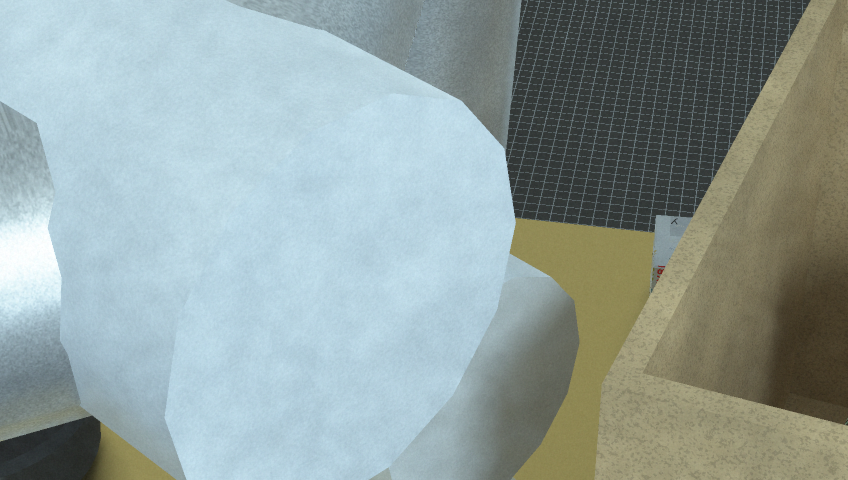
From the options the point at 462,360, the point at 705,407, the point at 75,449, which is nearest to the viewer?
the point at 462,360

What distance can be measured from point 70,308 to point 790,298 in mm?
499

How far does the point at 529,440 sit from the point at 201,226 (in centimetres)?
37.7

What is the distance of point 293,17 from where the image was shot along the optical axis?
422 millimetres

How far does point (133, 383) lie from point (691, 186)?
7.184 ft

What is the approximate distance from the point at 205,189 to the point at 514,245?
0.646 m

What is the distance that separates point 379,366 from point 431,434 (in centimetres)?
26.3

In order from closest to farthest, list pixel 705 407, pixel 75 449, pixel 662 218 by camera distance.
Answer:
pixel 705 407, pixel 75 449, pixel 662 218

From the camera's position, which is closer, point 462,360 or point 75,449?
point 462,360

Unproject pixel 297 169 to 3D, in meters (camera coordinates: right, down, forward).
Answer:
(-0.024, -0.013, 0.372)

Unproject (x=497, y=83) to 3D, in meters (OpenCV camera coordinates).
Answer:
(0.024, -0.052, 0.649)

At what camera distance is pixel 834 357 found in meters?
0.886

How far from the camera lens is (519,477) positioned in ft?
2.824

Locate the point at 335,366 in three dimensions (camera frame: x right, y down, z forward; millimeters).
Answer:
(-18, 26, 407)

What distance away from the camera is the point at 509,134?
2633mm

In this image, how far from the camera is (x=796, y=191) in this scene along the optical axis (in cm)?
77.8

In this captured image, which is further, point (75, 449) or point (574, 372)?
point (574, 372)

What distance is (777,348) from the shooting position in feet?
2.728

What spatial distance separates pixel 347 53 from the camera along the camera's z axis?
40.8 centimetres

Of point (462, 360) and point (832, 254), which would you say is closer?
point (462, 360)

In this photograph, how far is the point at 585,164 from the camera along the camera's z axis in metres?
2.572

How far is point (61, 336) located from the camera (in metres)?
0.394

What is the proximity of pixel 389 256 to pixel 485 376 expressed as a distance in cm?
28.8
